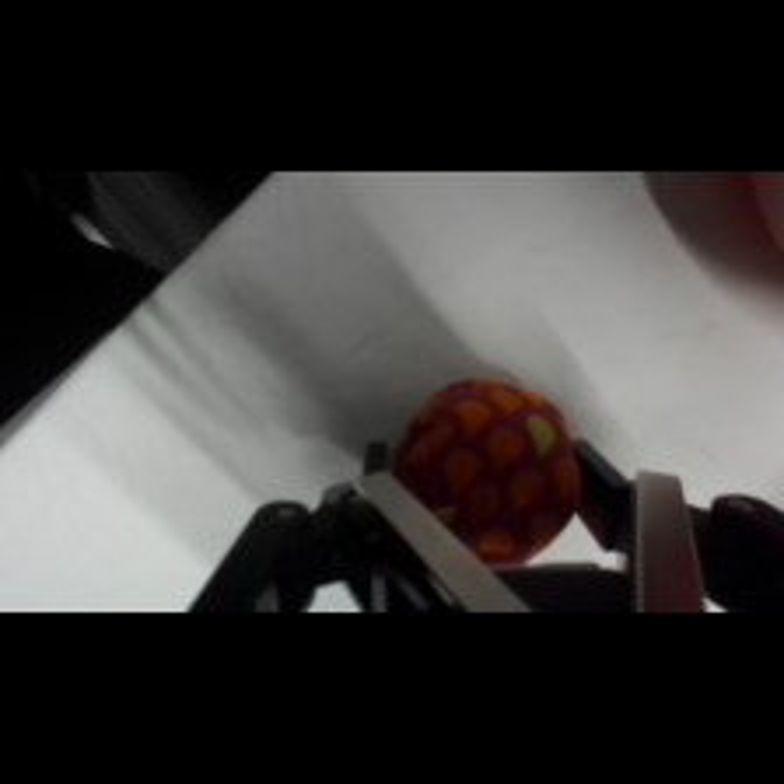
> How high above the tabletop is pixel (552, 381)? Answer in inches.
Its height is 0.0 inches.
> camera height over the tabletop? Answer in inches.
The camera is at 6.4 inches.
